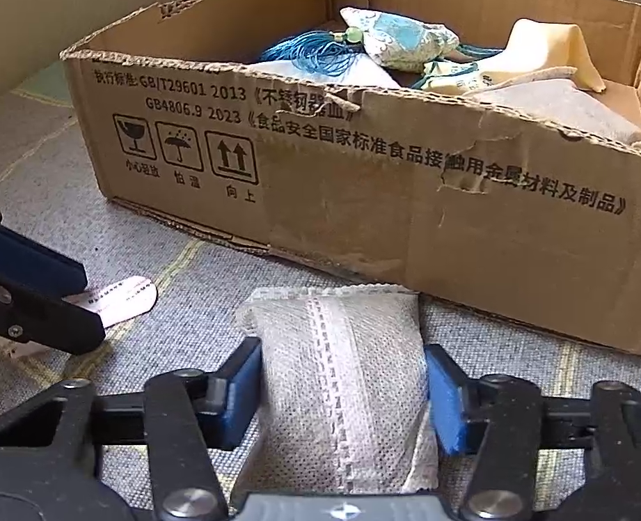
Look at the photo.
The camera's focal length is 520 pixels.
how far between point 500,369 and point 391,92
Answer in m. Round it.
0.10 m
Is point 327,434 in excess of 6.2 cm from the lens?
yep
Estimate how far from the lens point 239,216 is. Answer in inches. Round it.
8 in
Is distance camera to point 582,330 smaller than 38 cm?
yep
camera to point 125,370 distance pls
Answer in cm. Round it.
17 cm
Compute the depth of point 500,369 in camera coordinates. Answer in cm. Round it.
17 cm
